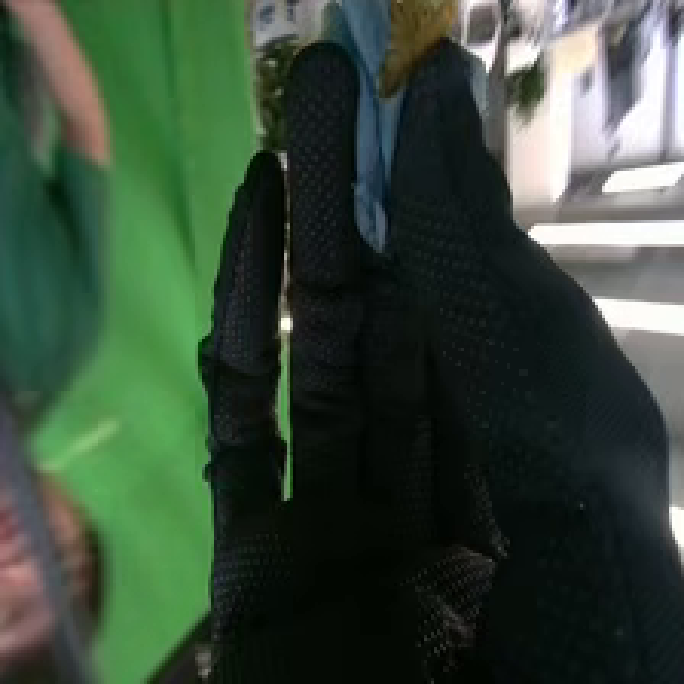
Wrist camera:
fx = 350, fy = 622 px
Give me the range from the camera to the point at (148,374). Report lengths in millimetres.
1134 millimetres.
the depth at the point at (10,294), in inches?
21.1 inches.
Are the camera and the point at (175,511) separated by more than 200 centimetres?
No.
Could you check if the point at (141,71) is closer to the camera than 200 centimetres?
Yes.
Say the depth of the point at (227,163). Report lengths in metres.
1.257 metres.
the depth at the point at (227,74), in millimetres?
1243 millimetres.
